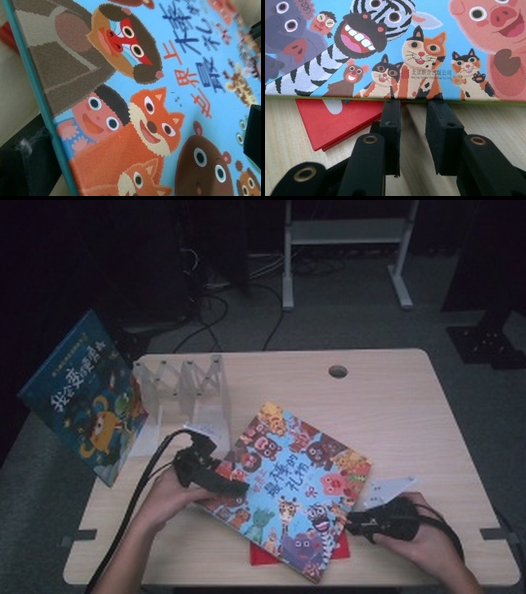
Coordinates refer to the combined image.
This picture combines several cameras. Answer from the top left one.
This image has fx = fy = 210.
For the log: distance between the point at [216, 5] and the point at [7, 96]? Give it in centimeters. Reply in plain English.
The vector from the point at [216, 5] to the point at [7, 96] has a length of 21 centimeters.
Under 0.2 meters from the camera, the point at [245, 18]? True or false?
False
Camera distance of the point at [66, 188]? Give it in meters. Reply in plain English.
The z-distance from the camera to the point at [66, 188] is 0.13 meters.
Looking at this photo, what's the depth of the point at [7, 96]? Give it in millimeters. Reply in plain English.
Along the camera's viewing axis, the point at [7, 96] is 134 millimeters out.
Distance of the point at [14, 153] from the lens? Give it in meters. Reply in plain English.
From the lens, the point at [14, 153] is about 0.06 meters away.
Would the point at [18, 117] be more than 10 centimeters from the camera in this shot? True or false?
True
